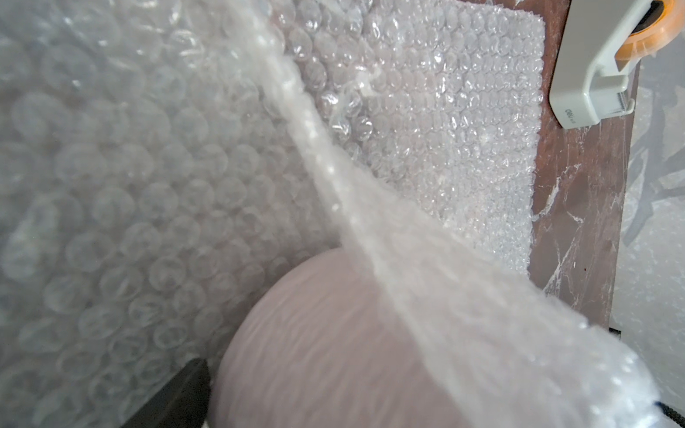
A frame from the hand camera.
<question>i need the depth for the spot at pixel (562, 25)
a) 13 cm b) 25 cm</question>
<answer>b</answer>
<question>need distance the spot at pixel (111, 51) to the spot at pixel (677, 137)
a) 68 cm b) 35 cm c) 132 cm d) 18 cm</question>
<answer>a</answer>
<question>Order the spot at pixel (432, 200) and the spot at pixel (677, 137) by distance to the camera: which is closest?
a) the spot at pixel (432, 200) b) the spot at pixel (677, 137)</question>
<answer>a</answer>
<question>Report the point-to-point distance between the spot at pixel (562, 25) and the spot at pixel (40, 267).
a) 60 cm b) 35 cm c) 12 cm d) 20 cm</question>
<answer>b</answer>
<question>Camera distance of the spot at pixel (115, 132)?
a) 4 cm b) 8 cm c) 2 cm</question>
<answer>b</answer>
